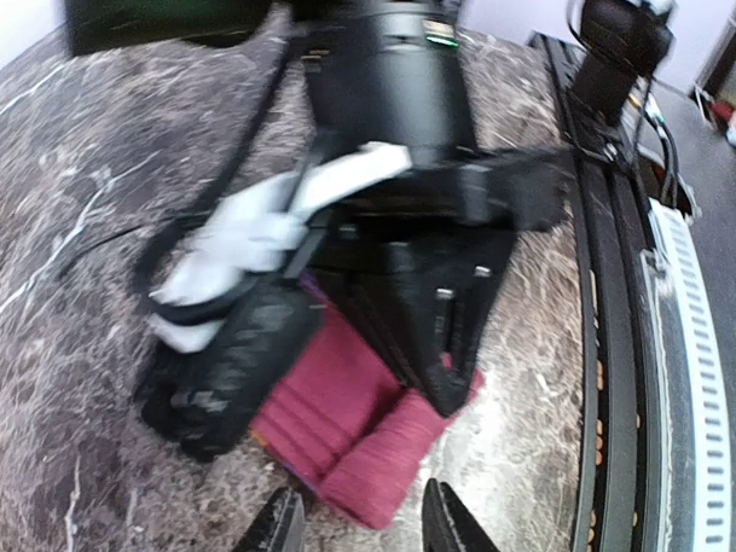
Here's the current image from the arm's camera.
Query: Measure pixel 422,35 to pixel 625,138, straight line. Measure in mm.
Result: 343 mm
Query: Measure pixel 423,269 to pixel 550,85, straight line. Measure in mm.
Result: 402 mm
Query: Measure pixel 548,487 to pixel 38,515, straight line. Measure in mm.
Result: 253 mm
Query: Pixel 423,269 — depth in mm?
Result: 120 mm
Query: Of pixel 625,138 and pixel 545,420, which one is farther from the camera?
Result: Pixel 625,138
